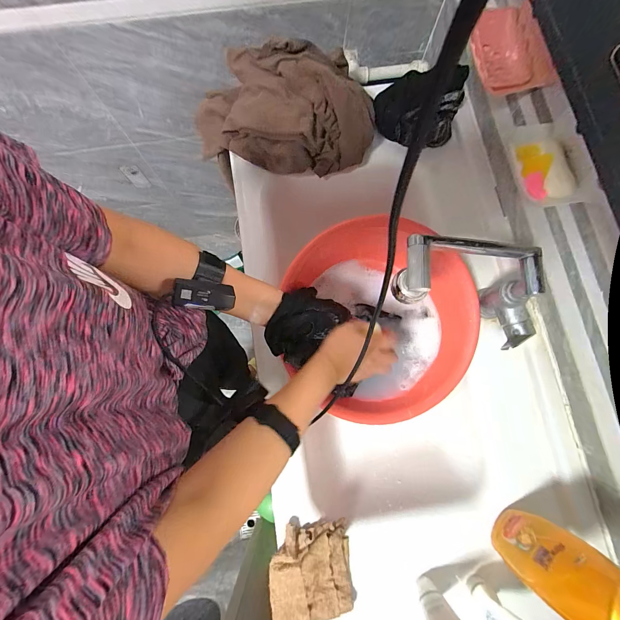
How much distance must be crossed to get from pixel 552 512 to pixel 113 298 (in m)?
0.707

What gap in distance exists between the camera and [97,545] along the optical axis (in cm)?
18.7

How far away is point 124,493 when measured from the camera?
229 millimetres

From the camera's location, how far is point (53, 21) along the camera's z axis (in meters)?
0.599

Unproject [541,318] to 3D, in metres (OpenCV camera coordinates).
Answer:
(0.401, 0.015, 0.518)

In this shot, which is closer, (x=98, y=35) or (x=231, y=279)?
(x=231, y=279)

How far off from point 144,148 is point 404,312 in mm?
939

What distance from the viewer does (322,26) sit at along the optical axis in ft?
2.287

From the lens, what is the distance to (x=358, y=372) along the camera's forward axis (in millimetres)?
449

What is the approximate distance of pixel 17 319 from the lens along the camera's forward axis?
19.4 centimetres

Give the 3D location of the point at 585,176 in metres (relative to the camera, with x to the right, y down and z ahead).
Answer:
(0.372, -0.180, 0.403)

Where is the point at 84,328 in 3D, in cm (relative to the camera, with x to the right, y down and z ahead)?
(-18.3, 1.5, 24.3)

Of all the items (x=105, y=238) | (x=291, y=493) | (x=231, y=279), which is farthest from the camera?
(x=291, y=493)

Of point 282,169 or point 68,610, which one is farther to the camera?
point 282,169

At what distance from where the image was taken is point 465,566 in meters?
0.471

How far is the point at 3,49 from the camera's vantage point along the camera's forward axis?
2.046 feet

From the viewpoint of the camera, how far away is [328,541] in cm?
45.0

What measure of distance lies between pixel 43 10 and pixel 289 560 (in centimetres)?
108.0

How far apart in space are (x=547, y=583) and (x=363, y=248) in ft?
1.793

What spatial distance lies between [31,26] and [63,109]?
0.188 m

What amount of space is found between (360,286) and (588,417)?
1.378 feet

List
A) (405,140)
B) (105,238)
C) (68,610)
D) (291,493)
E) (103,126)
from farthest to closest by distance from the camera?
(103,126), (405,140), (291,493), (105,238), (68,610)
